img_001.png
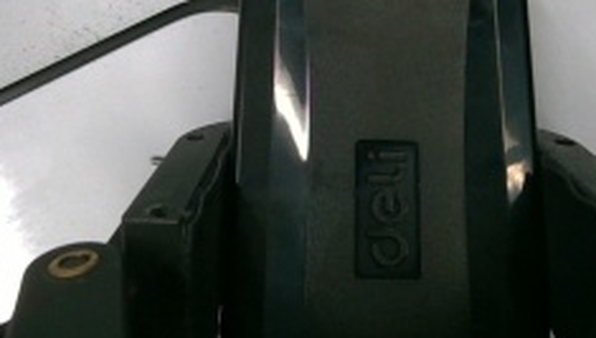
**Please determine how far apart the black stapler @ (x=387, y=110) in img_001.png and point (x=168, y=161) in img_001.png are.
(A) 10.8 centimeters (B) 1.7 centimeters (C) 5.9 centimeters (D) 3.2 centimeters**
D

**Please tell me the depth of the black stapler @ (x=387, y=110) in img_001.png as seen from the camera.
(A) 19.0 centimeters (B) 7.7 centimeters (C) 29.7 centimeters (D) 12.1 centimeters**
B

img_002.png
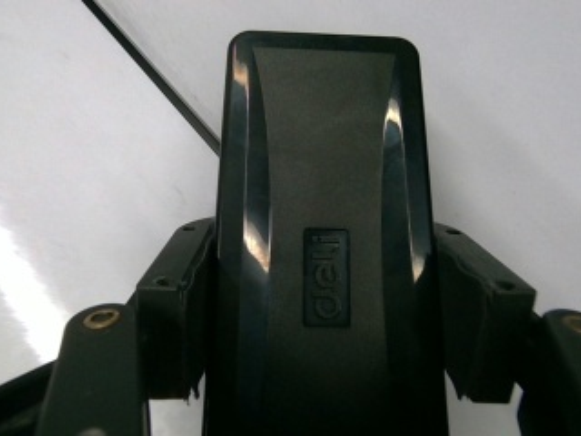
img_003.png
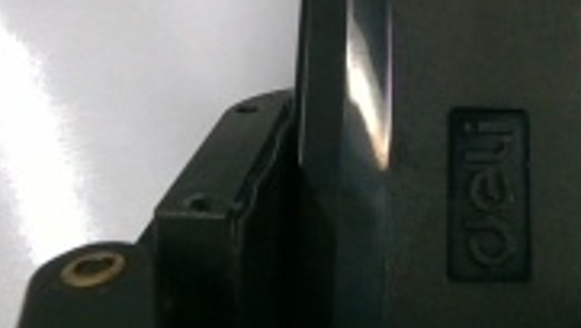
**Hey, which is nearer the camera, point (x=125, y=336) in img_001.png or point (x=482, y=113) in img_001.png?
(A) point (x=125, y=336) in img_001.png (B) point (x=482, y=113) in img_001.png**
A

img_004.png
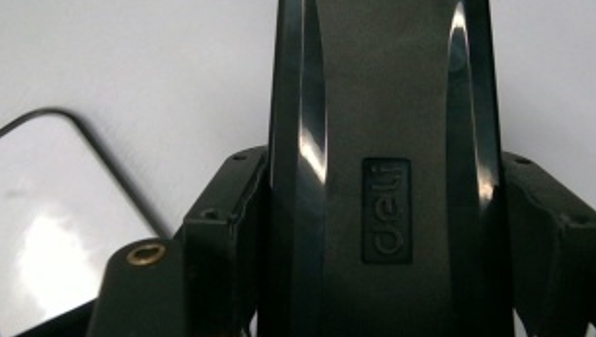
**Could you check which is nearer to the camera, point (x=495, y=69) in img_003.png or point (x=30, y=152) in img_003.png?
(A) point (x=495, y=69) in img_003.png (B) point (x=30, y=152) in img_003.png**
A

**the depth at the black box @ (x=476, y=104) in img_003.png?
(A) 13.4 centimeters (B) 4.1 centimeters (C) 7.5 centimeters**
C

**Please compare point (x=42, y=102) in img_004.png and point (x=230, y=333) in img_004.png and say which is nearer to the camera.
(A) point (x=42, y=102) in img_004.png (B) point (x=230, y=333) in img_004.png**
B

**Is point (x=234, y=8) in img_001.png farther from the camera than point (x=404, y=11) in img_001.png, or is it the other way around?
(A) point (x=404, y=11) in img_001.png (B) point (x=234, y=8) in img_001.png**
B

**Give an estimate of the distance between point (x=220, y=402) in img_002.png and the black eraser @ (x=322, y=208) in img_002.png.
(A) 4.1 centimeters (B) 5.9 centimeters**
A

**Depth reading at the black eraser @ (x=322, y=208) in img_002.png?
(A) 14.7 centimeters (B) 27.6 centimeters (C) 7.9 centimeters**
C

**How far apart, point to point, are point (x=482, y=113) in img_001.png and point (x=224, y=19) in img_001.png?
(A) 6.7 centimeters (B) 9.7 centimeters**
A

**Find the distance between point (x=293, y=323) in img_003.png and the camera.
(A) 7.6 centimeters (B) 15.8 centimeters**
A

